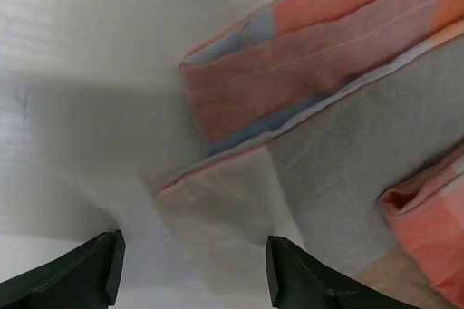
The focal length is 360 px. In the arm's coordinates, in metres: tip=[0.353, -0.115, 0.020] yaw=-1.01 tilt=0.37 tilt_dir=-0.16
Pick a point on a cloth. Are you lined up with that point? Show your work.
Cloth: pixel (440, 212)
Spot straight below the gripper: (191, 239)
Offset right in the image ~ 0.112 m
Offset up in the image ~ 0.004 m
Image right, in the arm's axes = (cos(yaw), sin(yaw)) = (cos(-1.01), sin(-1.01)) = (0.532, -0.847)
Image up, in the arm's axes = (-sin(yaw), cos(yaw)) = (0.847, 0.532)
Move = offset right * image right + offset up * image up = 0.112 * (0.532, -0.847) + 0.004 * (0.847, 0.532) = (0.063, -0.093) m
Goal = tip + move = (0.353, -0.115) + (0.063, -0.093) = (0.416, -0.208) m
Distance to move = sqrt(0.063**2 + (-0.093)**2) = 0.112 m
Lined up (within 0.02 m)? 0.112 >= 0.02, so no
